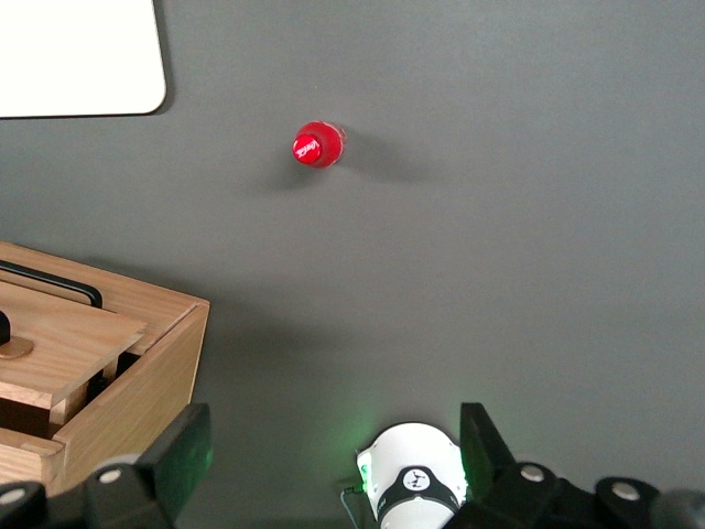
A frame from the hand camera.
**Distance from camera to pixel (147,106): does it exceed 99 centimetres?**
no

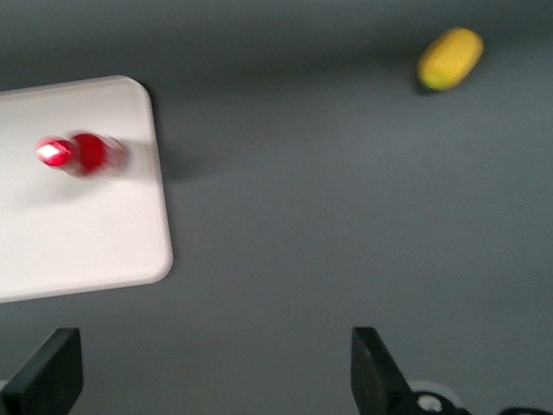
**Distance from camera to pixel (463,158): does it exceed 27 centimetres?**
yes

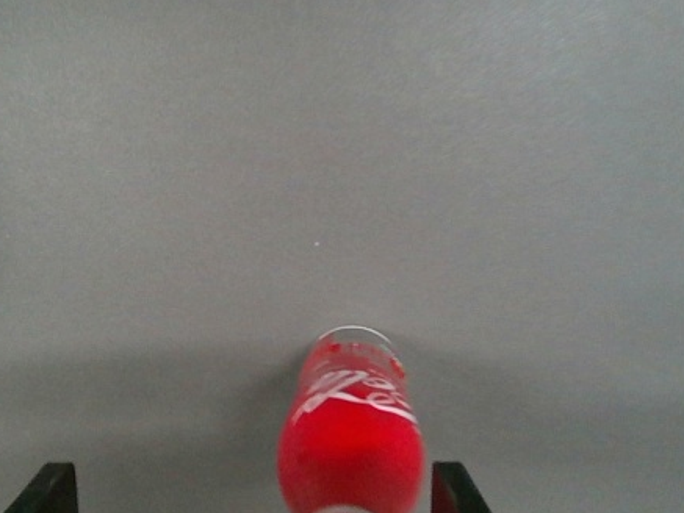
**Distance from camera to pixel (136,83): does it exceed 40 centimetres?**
no

